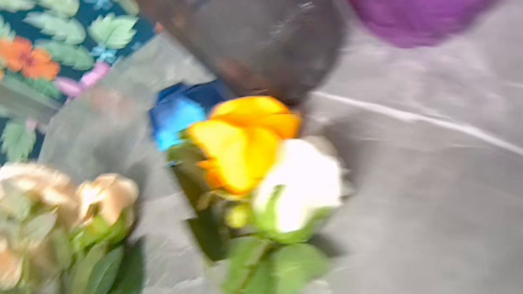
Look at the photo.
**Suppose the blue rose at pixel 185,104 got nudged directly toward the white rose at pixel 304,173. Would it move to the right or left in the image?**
Right

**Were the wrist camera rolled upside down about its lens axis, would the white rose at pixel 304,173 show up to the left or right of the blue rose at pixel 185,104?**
Left

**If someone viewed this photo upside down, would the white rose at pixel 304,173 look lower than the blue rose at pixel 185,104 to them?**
No

